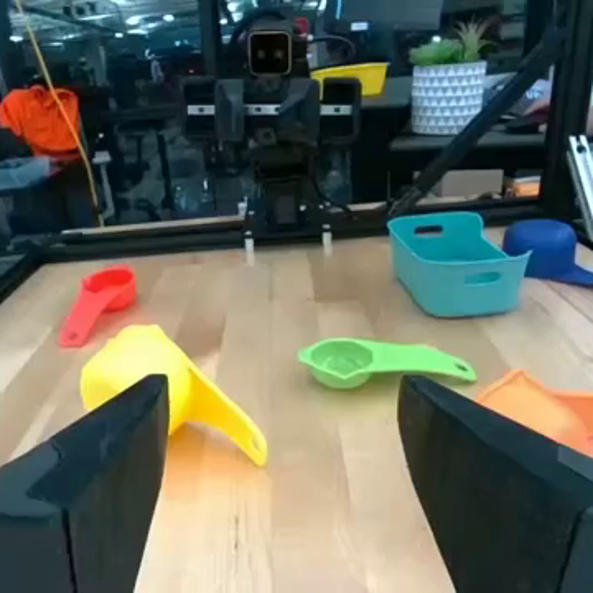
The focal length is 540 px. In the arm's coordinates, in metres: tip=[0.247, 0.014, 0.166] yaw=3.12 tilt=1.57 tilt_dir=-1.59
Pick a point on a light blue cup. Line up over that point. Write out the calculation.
Light blue cup: pixel (460, 274)
Going straight down, the gripper lands: below the picture
Error right in the picture ≈ 0.187 m
Error up in the picture ≈ 0.367 m
Picture right, in the arm's axes = (cos(yaw), sin(yaw)) = (cos(3.12), sin(3.12)) = (-1.000, 0.022)
Picture up, in the arm's axes = (-sin(yaw), cos(yaw)) = (-0.022, -1.000)
Move = error right × picture right + error up × picture up = 0.187 × (-1.000, 0.022) + 0.367 × (-0.022, -1.000) = (-0.195, -0.363) m
New position = tip + move = (0.247, 0.014) + (-0.195, -0.363) = (0.052, -0.349) m
Length of the move = √((-0.195)² + (-0.363)²) = 0.412 m
Lined up already (within 0.02 m)? 0.412 ≥ 0.02, so no
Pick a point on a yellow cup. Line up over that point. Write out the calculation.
Yellow cup: pixel (137, 354)
Going straight down, the gripper lands: below the picture
Error right in the picture ≈ -0.081 m
Error up in the picture ≈ 0.220 m
Picture right, in the arm's axes = (cos(yaw), sin(yaw)) = (cos(3.12), sin(3.12)) = (-1.000, 0.022)
Picture up, in the arm's axes = (-sin(yaw), cos(yaw)) = (-0.022, -1.000)
Move = error right × picture right + error up × picture up = -0.081 × (-1.000, 0.022) + 0.220 × (-0.022, -1.000) = (0.076, -0.222) m
New position = tip + move = (0.247, 0.014) + (0.076, -0.222) = (0.323, -0.208) m
Length of the move = √(0.076² + (-0.222)²) = 0.235 m
Lined up already (within 0.02 m)? 0.235 ≥ 0.02, so no
